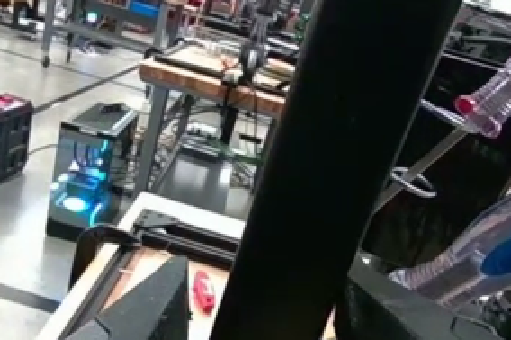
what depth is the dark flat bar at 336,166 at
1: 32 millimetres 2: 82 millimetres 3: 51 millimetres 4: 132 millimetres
2
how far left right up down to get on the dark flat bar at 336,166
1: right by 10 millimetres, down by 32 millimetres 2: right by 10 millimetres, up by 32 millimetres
2
